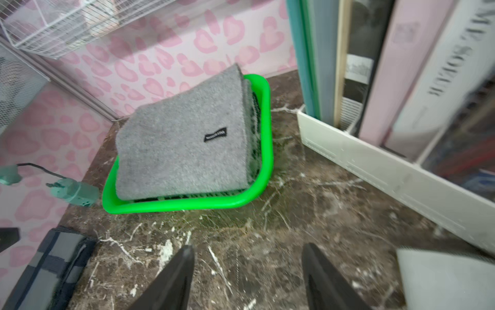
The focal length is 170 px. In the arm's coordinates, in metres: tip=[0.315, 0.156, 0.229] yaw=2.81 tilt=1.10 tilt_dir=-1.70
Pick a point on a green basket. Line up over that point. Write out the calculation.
Green basket: pixel (116, 206)
Spot straight below the gripper: (300, 273)
Error right in the picture ≈ -0.324 m
Error up in the picture ≈ 0.103 m
Picture right, in the arm's axes = (cos(yaw), sin(yaw)) = (cos(2.81), sin(2.81)) = (-0.946, 0.326)
Picture up, in the arm's axes = (-sin(yaw), cos(yaw)) = (-0.326, -0.946)
Move = error right × picture right + error up × picture up = -0.324 × (-0.946, 0.326) + 0.103 × (-0.326, -0.946) = (0.273, -0.203) m
Goal = tip + move = (0.315, 0.156) + (0.273, -0.203) = (0.588, -0.047) m
Distance to move = √(0.273² + (-0.203)²) = 0.340 m
Already lined up (within 0.02 m)? 0.340 ≥ 0.02, so no
